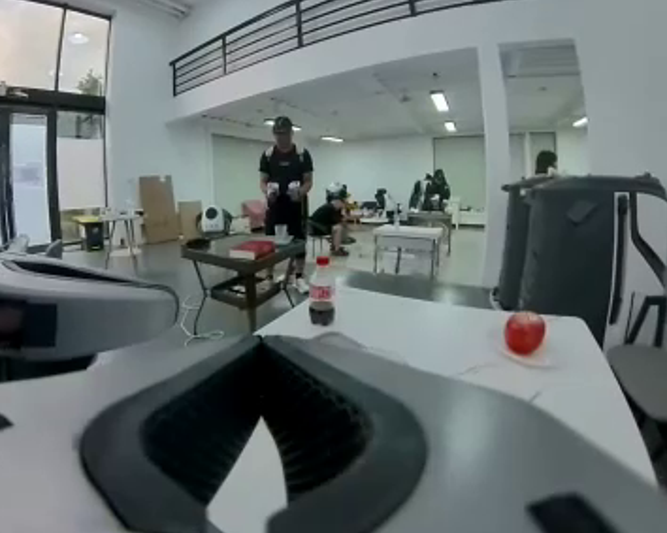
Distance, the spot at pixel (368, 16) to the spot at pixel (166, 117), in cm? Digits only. 993.1
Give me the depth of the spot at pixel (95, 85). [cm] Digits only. 743.4
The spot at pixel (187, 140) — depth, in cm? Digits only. 1169.4
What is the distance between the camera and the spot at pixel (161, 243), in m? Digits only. 11.284
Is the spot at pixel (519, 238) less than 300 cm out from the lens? nope
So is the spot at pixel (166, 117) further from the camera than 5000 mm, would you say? yep
